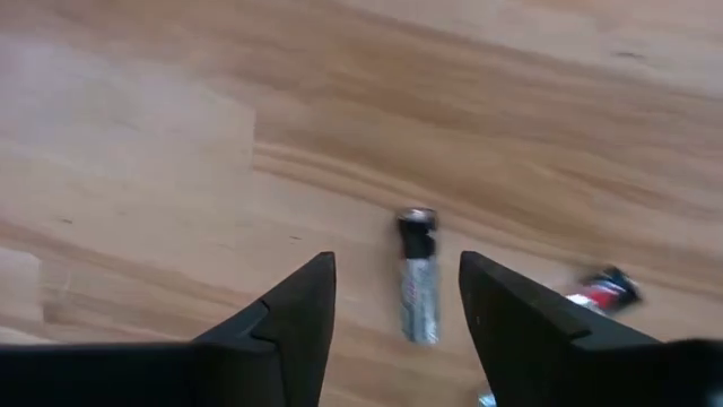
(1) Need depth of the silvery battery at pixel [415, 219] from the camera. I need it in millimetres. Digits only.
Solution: 126
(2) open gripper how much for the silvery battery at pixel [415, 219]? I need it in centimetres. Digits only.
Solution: 1.3
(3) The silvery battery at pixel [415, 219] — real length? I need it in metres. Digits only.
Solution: 0.051
